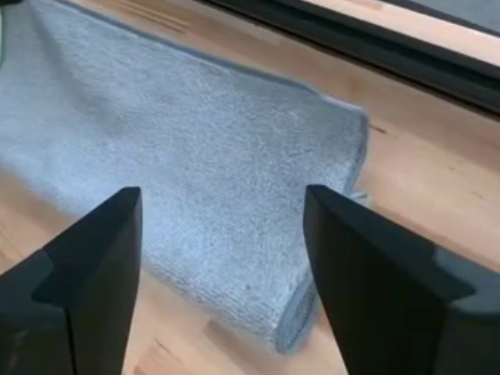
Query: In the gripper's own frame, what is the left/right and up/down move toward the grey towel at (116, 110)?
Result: 58 mm to the left, then 60 mm down
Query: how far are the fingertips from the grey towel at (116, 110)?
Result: 258 mm
